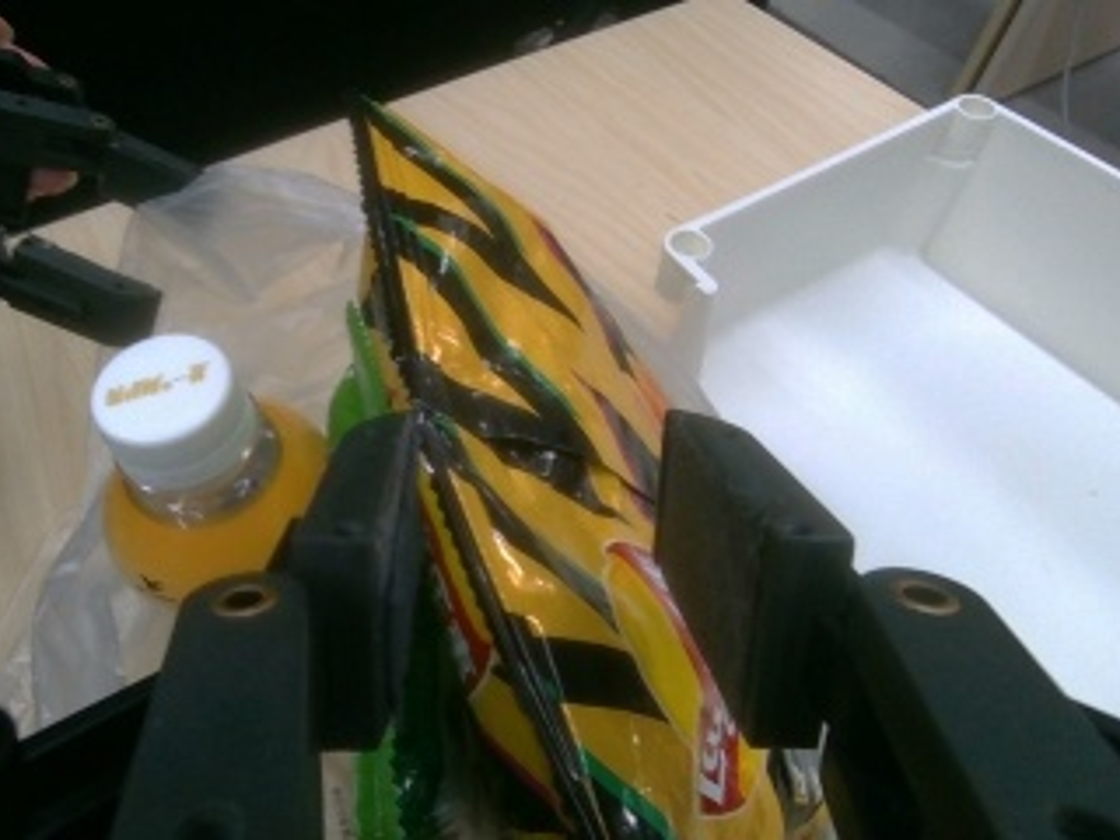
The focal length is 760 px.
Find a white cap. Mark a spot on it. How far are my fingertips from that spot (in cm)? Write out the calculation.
Where the fingertips would meet: at (532, 466), depth: about 11.2 cm
White cap: at (176, 414), depth: about 15.2 cm
Ahead = object depth - fingertip depth = 15.2 - 11.2 = 4.0 cm
Right of the fingertips: about -6.8 cm
Down from the fingertips: about -0.8 cm
Straight-line distance = sqrt(ahead^2 + right^2 + down^2) = sqrt(4.0^2 + (-6.8)^2 + (-0.8)^2) = 7.9 cm
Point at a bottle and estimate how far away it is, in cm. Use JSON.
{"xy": [218, 449], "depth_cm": 16.0}
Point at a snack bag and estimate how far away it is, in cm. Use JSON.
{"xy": [617, 757], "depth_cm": 9.9}
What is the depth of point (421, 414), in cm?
10.3
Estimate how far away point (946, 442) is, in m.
0.337
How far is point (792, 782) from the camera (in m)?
0.113
